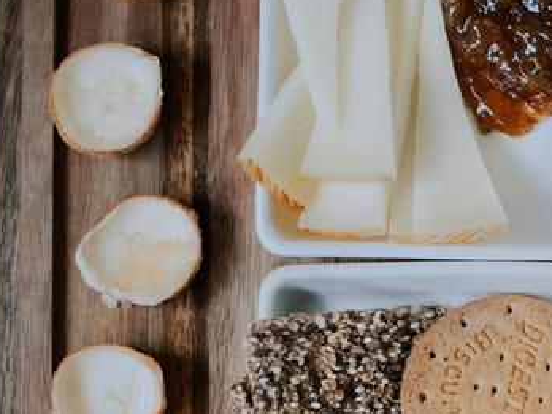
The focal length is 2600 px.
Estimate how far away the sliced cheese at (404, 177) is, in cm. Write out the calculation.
Edge pixels: (413, 92), (406, 243)
Physical span ~ 4.7 cm
Span in pixels = sqrt((413 - 406)**2 + (243 - 92)**2) = 151 px
Depth = focal length * physical span / span in pixels = 2600 * 4.7 / 151 = 80.9 cm
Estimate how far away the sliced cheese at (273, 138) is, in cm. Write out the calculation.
Edge pixels: (296, 65), (302, 212)
Physical span ~ 4.4 cm
Span in pixels = sqrt((302 - 296)**2 + (212 - 65)**2) = 147 px
Depth = focal length * physical span / span in pixels = 2600 * 4.4 / 147 = 77.8 cm
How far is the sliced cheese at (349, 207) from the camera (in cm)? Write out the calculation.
Edge pixels: (299, 214), (389, 213)
Physical span ~ 2.7 cm
Span in pixels = sqrt((389 - 299)**2 + (214 - 213)**2) = 90 px
Depth = focal length * physical span / span in pixels = 2600 * 2.7 / 90 = 78.0 cm
